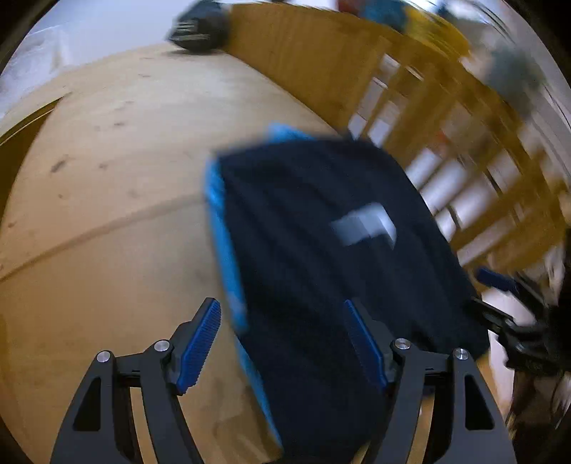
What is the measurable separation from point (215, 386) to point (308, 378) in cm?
8.9

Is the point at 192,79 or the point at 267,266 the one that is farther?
the point at 192,79

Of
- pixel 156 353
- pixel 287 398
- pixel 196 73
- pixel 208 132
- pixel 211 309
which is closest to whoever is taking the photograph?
pixel 156 353

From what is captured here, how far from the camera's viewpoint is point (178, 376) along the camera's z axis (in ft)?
0.198

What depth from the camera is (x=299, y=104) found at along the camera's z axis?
1.656 feet

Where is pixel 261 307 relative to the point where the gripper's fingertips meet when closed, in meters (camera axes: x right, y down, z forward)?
(-0.019, 0.025, 0.063)

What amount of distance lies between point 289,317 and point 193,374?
0.121 meters

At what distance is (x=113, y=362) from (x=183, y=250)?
7.21 inches

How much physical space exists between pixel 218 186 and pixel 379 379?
23.9cm

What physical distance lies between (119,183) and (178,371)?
0.295 m

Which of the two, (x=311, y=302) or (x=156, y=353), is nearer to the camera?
(x=156, y=353)

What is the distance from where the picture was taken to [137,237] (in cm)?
21.8

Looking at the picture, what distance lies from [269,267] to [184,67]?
0.773m

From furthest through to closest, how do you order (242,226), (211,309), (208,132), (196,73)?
(196,73) → (208,132) → (242,226) → (211,309)

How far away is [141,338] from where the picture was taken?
168 mm

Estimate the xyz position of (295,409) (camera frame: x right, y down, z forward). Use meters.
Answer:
(0.011, 0.145, 0.149)

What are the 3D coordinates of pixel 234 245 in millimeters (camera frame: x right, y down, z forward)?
(-48, 4, 216)

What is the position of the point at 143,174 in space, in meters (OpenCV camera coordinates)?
(-0.200, -0.097, 0.262)

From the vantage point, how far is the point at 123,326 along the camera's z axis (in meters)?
0.166

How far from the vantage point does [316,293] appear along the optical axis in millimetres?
181

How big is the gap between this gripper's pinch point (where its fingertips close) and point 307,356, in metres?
0.078

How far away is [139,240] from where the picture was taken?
21.7cm

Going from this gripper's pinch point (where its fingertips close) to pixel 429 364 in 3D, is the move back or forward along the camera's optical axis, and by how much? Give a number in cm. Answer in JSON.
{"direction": "back", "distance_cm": 7.1}

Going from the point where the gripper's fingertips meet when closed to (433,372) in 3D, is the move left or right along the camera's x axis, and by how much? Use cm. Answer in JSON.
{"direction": "right", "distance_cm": 5.6}

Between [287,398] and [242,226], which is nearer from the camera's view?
[287,398]

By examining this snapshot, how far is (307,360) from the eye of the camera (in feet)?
0.550

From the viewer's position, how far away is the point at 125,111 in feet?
1.080
